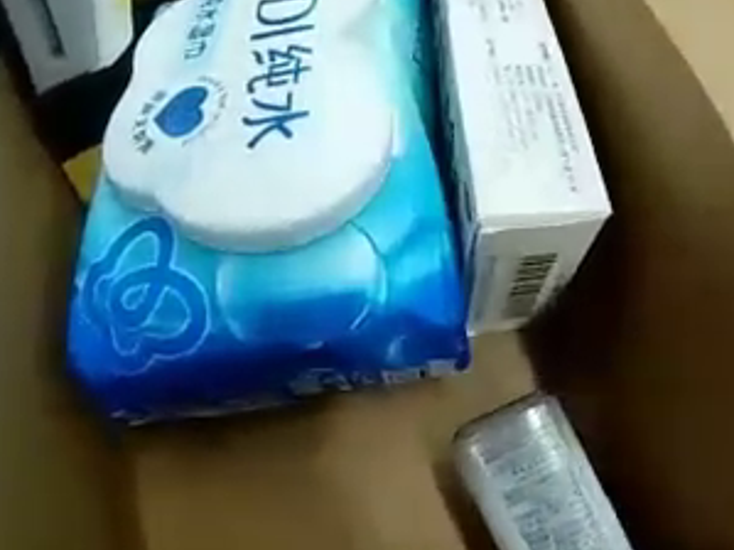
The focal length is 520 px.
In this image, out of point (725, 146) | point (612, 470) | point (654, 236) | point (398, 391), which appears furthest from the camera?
point (398, 391)

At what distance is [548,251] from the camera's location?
0.347 feet

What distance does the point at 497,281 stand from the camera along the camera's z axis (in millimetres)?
116

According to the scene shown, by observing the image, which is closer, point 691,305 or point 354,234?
point 691,305

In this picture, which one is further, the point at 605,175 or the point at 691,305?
the point at 605,175

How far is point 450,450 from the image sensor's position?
0.14 metres

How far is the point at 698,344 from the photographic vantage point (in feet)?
0.28

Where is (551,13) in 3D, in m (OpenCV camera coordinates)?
(0.047, -0.078, 0.130)

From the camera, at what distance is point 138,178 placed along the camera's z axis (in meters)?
0.11

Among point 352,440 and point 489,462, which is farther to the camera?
point 352,440

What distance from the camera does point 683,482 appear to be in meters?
0.09

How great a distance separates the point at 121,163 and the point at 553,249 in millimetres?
103

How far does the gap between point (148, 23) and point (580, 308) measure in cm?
17.0

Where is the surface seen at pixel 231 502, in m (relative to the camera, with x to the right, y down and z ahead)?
(-0.043, 0.062, 0.137)

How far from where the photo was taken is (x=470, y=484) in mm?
111

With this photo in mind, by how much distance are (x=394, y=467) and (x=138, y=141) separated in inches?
4.31

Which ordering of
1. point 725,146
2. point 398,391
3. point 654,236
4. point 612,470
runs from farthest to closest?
point 398,391
point 612,470
point 654,236
point 725,146

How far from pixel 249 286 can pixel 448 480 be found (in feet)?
0.25

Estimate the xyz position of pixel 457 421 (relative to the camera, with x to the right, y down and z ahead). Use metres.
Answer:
(0.025, 0.042, 0.142)

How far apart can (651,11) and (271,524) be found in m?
0.16

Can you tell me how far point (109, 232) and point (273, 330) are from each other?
5.1cm

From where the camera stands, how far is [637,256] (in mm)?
104

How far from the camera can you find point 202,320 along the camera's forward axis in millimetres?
107
